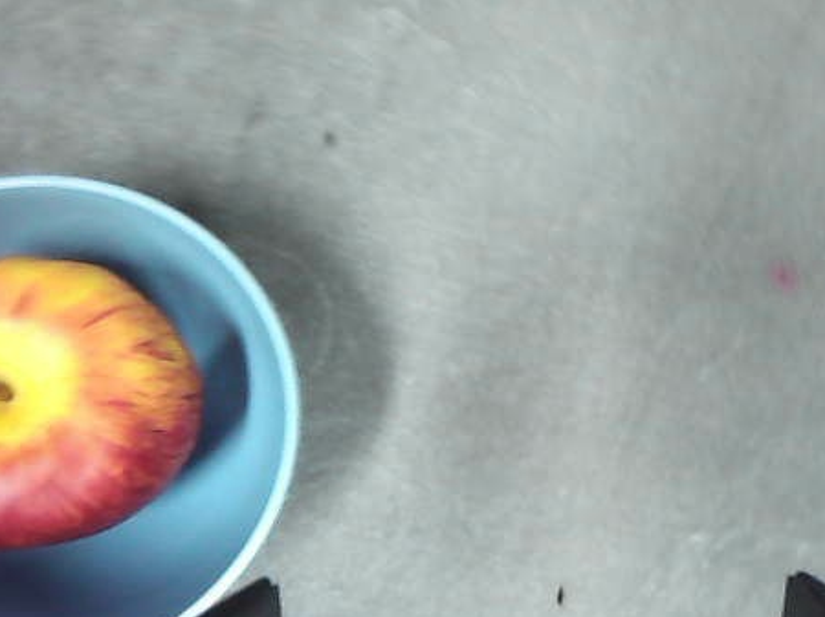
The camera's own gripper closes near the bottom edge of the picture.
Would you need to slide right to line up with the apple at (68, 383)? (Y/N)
N.
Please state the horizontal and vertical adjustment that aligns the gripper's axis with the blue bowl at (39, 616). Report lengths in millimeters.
You'd move 125 millimeters left and 54 millimeters down.
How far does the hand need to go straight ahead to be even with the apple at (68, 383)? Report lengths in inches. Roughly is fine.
About 3 inches.
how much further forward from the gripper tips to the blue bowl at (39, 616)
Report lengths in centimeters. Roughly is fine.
Around 7 centimeters to go.
